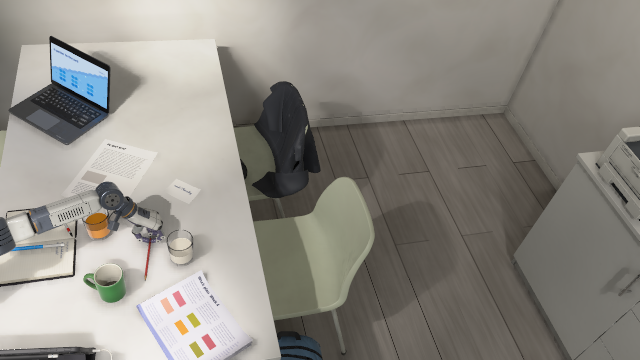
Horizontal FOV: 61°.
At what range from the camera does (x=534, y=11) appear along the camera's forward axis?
3.089 meters

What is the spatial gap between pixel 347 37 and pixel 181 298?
178.2cm

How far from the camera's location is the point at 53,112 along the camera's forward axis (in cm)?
208.1

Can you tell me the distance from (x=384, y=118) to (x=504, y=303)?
1347 millimetres

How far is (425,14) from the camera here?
2.919 m

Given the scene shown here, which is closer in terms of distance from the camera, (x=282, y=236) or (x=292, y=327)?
(x=282, y=236)

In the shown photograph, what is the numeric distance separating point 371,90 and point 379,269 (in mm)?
1115

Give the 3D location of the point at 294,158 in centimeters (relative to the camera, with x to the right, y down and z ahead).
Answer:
(-10.5, -8.8, 224.1)

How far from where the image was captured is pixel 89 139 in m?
2.027

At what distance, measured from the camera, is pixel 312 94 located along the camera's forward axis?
3.147 metres

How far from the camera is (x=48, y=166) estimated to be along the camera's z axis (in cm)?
191.7

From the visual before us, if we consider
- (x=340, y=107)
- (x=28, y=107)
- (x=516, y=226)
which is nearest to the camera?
(x=28, y=107)

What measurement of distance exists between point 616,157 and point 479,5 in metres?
1.255

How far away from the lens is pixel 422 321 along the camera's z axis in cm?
253.2

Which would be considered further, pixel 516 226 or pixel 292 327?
pixel 516 226

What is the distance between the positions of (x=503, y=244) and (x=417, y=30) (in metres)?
1.247

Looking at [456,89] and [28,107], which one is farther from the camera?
[456,89]

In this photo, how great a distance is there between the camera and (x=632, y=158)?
2.019 m

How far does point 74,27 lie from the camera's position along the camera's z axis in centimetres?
249.3

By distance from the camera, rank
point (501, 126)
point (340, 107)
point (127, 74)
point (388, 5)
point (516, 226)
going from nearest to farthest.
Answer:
point (127, 74)
point (388, 5)
point (516, 226)
point (340, 107)
point (501, 126)

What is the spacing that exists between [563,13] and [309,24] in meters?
1.443

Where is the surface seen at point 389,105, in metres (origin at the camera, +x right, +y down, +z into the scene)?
(0.429, -0.460, 3.368)

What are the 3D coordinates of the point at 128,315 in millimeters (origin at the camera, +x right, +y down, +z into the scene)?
(-557, 394, 1585)
